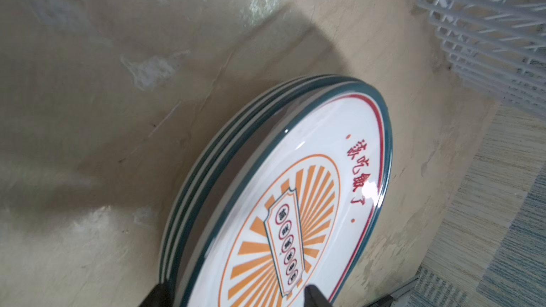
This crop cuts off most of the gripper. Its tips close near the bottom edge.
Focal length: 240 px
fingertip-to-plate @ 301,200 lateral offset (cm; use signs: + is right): 4.0
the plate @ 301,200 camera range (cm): 15.6
